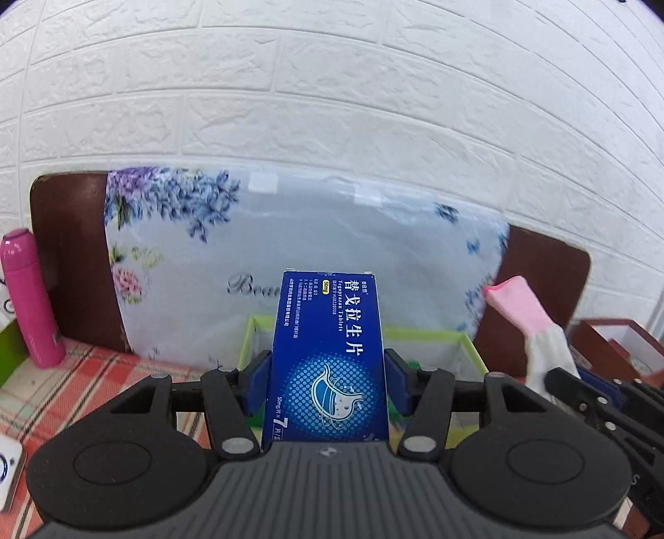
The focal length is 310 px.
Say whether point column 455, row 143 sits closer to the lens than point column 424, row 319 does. yes
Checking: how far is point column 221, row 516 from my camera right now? 4.0 cm
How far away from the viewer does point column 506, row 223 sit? 33.0 cm
